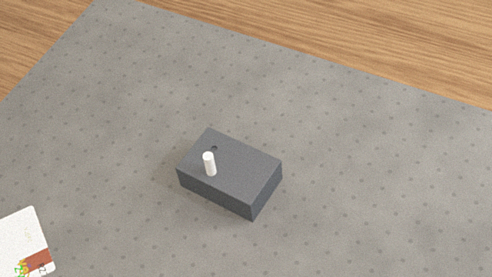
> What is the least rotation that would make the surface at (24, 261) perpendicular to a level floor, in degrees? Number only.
90
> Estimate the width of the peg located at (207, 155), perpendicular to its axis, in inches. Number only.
0.4
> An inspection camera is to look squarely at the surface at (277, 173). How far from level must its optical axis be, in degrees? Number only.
1
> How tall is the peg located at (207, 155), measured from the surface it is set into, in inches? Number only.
1.1
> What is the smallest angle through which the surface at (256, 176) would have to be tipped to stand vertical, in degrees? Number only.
90
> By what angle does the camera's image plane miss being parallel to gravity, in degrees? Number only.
54
